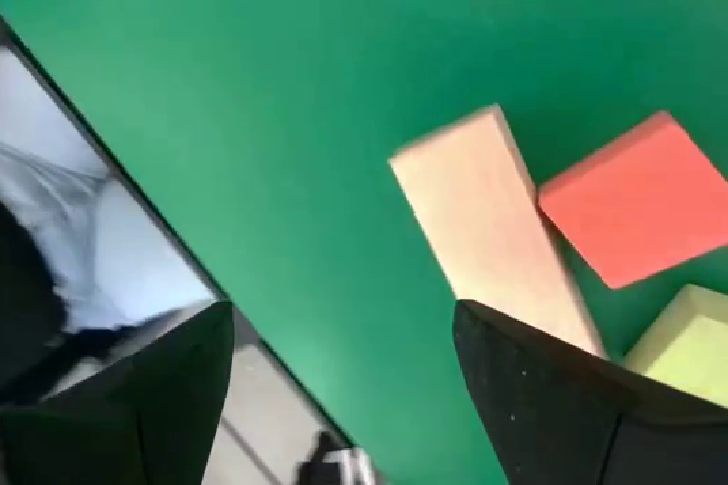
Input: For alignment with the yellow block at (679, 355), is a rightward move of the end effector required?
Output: Yes
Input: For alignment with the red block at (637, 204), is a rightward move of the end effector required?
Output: Yes
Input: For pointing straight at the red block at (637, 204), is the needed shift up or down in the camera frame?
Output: In the wrist camera image, pointing straight at the red block at (637, 204) requires the gripper to move up.
